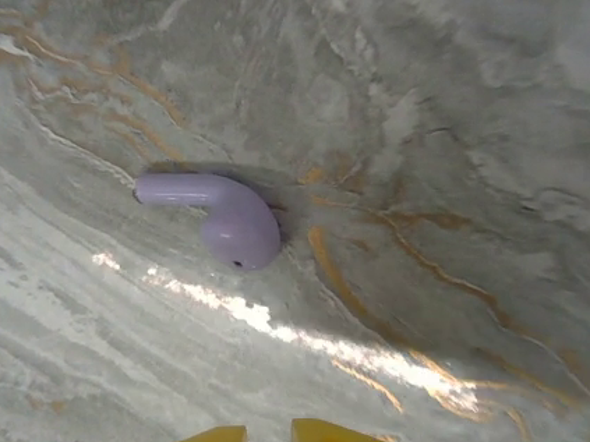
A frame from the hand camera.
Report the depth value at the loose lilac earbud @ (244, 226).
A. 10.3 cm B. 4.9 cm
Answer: A. 10.3 cm
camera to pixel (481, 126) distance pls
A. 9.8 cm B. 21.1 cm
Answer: A. 9.8 cm
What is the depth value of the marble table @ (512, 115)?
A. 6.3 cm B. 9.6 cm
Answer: B. 9.6 cm
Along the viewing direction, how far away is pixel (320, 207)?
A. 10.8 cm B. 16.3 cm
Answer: A. 10.8 cm
